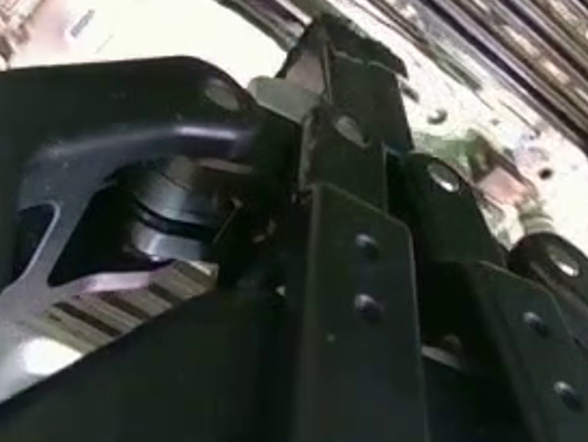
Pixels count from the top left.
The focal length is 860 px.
the surface at (x=378, y=240) camera depth - 0.09m
the surface at (x=42, y=440) camera depth - 0.06m
the surface at (x=154, y=167) camera depth - 0.10m
the surface at (x=558, y=378) camera depth - 0.09m
the surface at (x=552, y=7) camera depth - 0.17m
the surface at (x=289, y=14) camera depth - 0.16m
